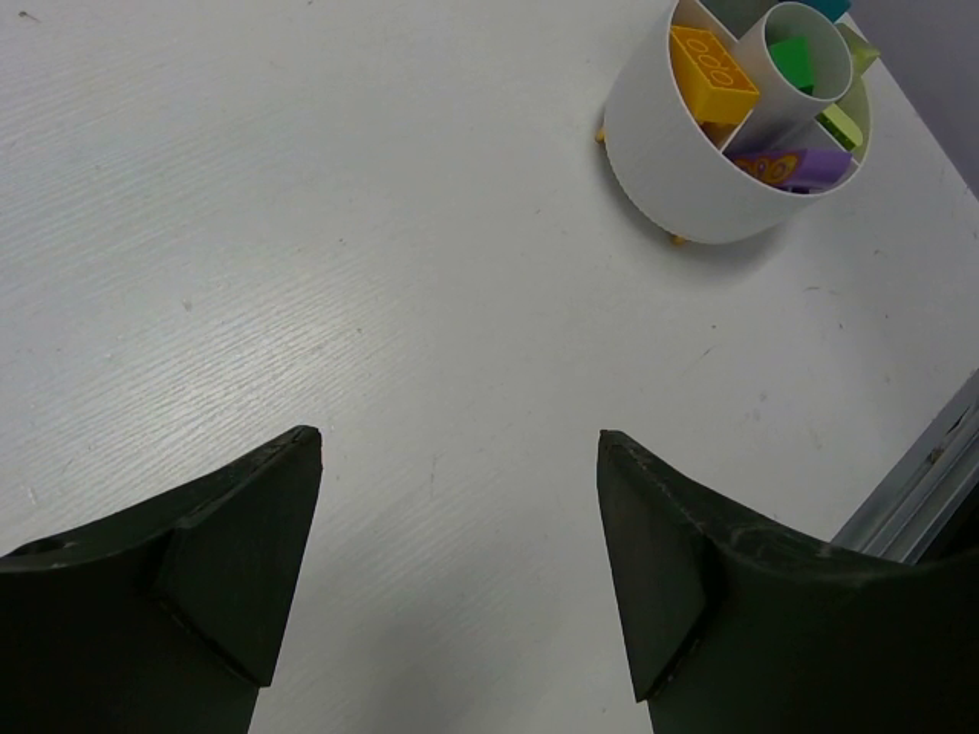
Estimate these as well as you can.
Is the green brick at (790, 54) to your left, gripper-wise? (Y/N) N
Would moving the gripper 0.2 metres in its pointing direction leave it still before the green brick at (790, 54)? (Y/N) Y
